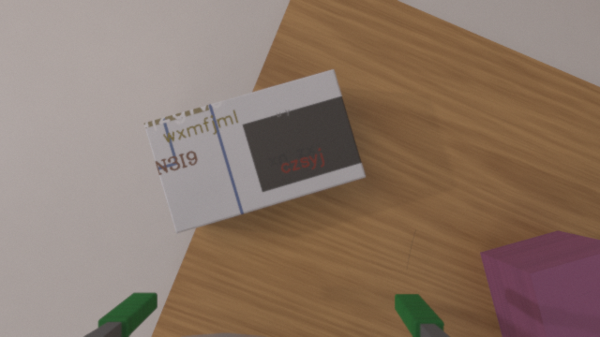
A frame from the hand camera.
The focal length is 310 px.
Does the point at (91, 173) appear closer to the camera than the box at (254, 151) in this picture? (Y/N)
N
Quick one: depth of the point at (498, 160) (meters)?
The camera is 0.182 m from the point at (498, 160).
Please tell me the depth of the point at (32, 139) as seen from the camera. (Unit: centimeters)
Maybe 17.4 cm.
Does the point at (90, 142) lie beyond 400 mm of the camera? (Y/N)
N
